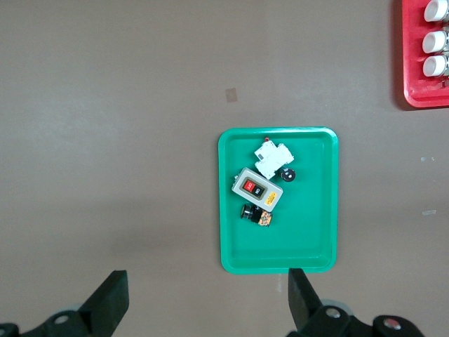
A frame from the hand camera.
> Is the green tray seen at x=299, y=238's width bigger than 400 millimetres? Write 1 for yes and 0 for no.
0
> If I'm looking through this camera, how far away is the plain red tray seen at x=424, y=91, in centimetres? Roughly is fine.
Roughly 60 centimetres from the viewpoint.
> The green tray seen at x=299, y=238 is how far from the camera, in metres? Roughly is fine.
0.64 metres or so.
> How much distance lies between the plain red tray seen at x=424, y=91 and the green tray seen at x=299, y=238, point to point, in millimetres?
I get 433 millimetres.
